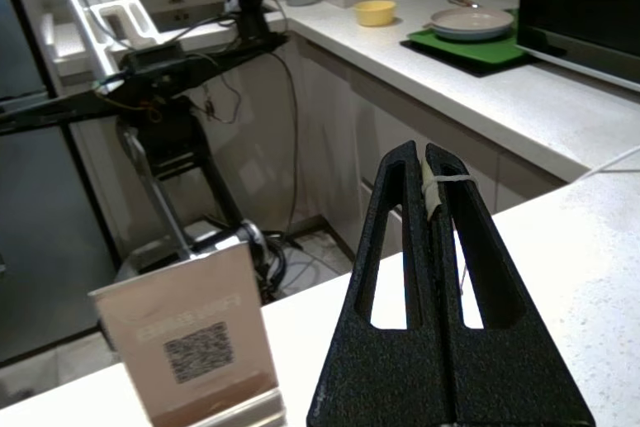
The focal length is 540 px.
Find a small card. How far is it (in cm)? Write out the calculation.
Position in the image: (181, 312)
Opposite edges: (125, 366), (260, 306)
Apparent span = √((260 - 125)² + (366 - 306)²) = 148 px
True span ≈ 9.8 cm
Depth = focal length · true span / apparent span = 540 · 9.8 / 148 = 35.8 cm
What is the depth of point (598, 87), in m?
0.966
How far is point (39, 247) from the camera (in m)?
1.514
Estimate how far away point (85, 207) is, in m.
1.546
